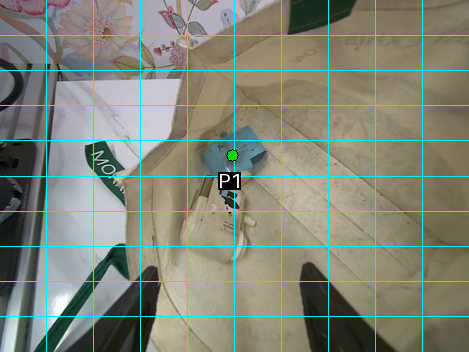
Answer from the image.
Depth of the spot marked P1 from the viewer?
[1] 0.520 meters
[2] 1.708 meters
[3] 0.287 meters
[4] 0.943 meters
[3] 0.287 meters
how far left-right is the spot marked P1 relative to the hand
right: 0.005 meters
